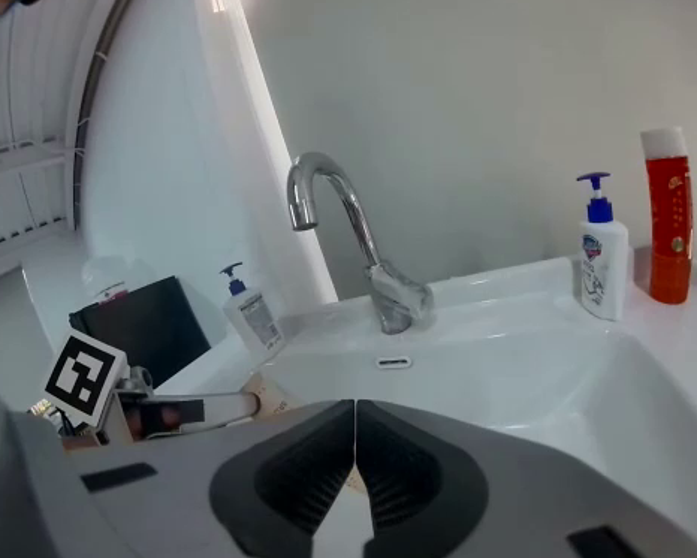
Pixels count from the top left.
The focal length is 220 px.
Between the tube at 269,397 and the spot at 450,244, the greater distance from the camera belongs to the spot at 450,244.
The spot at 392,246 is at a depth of fifty-two centimetres.
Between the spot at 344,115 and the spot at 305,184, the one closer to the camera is the spot at 305,184.
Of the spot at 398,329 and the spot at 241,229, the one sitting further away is the spot at 241,229.
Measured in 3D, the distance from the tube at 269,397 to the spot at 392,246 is forty-one centimetres.
